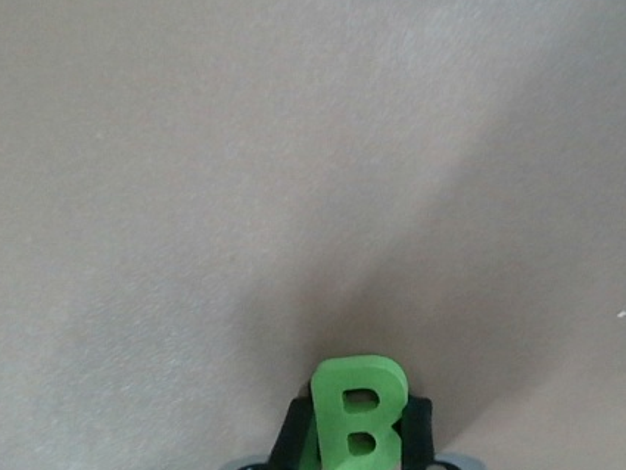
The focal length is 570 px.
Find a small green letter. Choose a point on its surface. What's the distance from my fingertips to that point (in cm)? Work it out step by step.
Where the fingertips would meet: pixel (359, 429), depth ~ 16.4 cm
Small green letter: pixel (358, 392), depth ~ 15.3 cm
Ahead = object depth - fingertip depth = 15.3 - 16.4 = -1.1 cm
Right of the fingertips ~ 0.1 cm
Down from the fingertips ~ -1.4 cm
Straight-line distance = sqrt(ahead**2 + right**2 + down**2) = sqrt((-1.1)**2 + 0.1**2 + (-1.4)**2) = 1.8 cm
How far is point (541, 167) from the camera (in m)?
0.15
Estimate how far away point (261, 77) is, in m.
0.15
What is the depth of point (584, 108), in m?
0.15
